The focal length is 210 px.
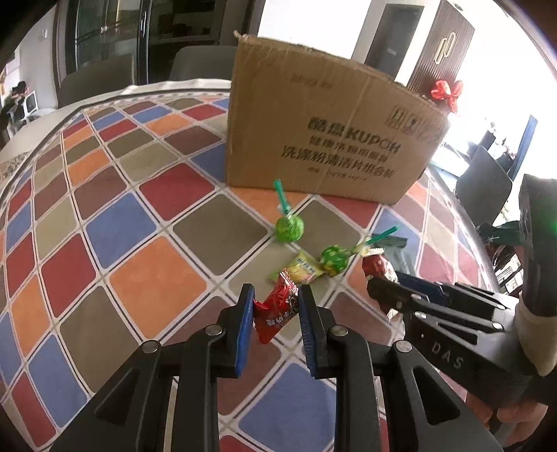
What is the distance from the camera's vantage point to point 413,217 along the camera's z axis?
0.27 metres

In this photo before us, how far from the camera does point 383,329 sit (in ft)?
0.53

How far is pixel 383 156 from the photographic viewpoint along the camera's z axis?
19.2 cm

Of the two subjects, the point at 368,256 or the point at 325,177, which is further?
the point at 325,177

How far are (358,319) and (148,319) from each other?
0.556 feet

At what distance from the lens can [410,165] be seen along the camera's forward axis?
0.20 meters

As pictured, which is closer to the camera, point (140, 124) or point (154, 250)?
point (154, 250)

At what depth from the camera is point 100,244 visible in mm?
152

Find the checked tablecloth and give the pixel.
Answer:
(122, 222)

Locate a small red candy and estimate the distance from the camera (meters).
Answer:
[277,309], 0.109 meters

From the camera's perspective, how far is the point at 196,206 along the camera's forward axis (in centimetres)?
19.9

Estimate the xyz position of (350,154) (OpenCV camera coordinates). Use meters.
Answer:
(0.073, -0.081, 0.190)

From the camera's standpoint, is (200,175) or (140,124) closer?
(200,175)

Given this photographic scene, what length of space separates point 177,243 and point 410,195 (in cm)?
34.1

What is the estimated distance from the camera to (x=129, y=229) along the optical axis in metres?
0.17

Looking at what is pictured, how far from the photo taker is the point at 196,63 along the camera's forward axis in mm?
440

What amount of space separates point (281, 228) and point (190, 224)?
8.3 cm

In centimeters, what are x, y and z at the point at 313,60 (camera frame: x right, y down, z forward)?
(2.7, -12.6, 11.3)

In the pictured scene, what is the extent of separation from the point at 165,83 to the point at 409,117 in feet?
1.98
